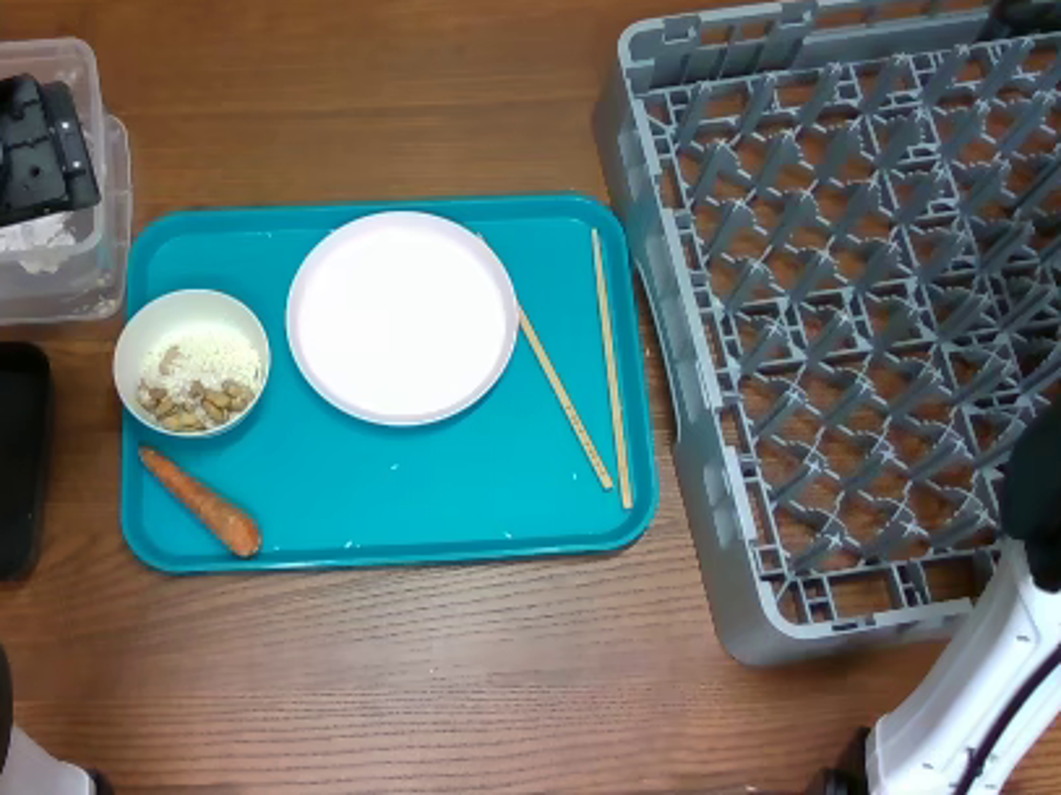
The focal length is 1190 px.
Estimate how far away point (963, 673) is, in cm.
61.3
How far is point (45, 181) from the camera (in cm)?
60.1
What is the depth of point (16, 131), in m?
0.601
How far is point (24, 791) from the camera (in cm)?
59.3
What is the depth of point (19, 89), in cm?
60.1
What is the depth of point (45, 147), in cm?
60.1
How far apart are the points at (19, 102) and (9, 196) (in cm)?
4.8
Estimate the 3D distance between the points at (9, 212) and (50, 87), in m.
0.077
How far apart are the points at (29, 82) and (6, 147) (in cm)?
3.7
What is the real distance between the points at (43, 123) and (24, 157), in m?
0.019
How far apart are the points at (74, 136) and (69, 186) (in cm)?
3.4
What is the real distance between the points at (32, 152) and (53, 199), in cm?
2.6
